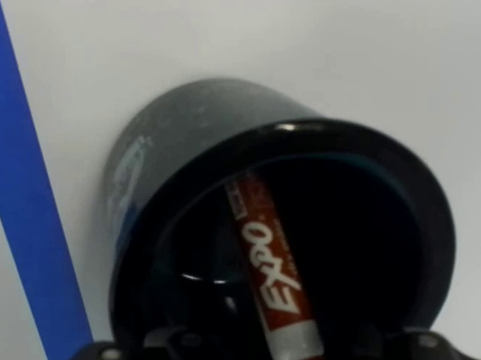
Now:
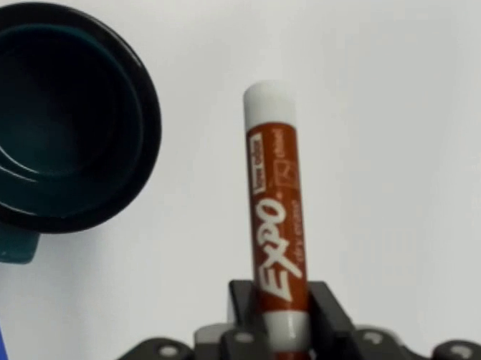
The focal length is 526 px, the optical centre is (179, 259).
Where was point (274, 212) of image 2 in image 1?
moved
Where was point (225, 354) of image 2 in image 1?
on the gripper
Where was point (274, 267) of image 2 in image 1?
moved
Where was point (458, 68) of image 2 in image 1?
out of view
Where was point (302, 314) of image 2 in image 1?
on the gripper
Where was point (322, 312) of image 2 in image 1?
on the gripper
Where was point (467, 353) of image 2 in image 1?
on the gripper
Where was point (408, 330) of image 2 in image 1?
out of view
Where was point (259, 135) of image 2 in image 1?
moved
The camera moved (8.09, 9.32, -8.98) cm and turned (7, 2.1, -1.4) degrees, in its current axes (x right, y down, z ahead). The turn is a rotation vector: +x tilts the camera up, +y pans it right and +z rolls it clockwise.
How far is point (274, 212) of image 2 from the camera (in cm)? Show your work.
Match in image 1: it moved, so can't triangulate
Depth by eye ≈ 15.9 cm
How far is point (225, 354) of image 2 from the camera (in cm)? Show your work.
Match in image 1: it moves with the camera, so can't triangulate
Depth by eye ≈ 12.1 cm
